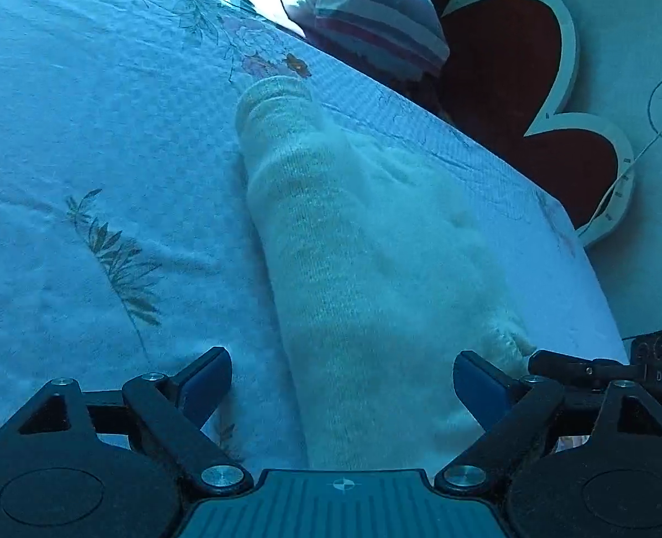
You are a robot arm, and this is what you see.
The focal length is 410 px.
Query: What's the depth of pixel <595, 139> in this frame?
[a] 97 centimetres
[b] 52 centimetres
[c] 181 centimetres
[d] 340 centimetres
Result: a
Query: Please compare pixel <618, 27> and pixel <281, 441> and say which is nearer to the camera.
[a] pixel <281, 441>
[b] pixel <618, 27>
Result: a
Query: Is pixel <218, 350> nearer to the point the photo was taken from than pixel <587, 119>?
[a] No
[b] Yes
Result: b
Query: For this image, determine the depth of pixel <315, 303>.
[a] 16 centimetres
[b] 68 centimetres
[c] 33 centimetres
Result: a
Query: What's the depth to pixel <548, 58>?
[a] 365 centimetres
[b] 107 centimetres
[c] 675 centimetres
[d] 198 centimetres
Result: b
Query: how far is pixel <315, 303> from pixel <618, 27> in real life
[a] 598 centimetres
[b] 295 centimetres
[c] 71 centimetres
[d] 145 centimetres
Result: d
